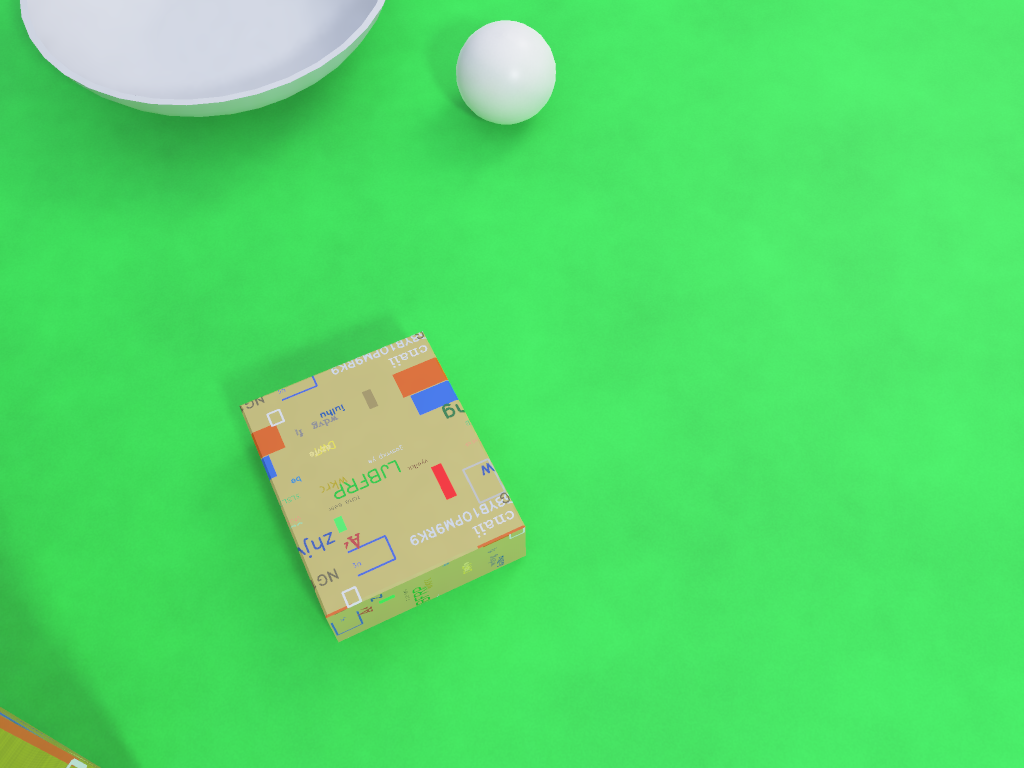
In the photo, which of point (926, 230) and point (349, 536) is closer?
point (349, 536)

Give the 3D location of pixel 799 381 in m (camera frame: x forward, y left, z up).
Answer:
(0.416, -0.109, 0.001)

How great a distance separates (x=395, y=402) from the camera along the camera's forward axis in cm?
38.2

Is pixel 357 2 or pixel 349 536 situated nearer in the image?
pixel 349 536

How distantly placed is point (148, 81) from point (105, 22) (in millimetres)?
41

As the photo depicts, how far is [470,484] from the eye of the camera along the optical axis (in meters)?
0.366

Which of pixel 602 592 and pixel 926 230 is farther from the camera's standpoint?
pixel 926 230

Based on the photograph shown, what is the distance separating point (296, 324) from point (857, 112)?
0.262 meters

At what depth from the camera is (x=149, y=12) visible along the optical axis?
1.689ft

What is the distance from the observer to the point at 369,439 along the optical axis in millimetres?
375

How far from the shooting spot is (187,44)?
50.4cm

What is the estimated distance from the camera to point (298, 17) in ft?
1.680

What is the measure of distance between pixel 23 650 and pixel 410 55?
0.988 feet

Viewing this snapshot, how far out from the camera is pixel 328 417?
37.9 centimetres

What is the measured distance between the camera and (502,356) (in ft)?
1.388

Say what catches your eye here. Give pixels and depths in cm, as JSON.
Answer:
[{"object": "ball", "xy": [505, 72], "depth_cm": 44.8}]

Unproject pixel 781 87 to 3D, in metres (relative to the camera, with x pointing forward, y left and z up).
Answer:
(0.491, -0.121, 0.133)

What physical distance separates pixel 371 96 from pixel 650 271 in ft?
0.506
